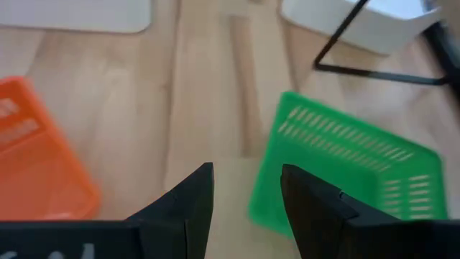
Q1. Splitting the image down the middle, would the right piece hold more or less of the orange basket near <48, 191> than the left piece?
a) less
b) more
A1. a)

Q2. Is the green basket near <384, 169> closer to the image's left edge than to its right edge?
a) no
b) yes
A2. a)

Q3. Would the green basket near <384, 169> sit on the left once the photo is rotated through 180 degrees?
a) no
b) yes
A3. b)

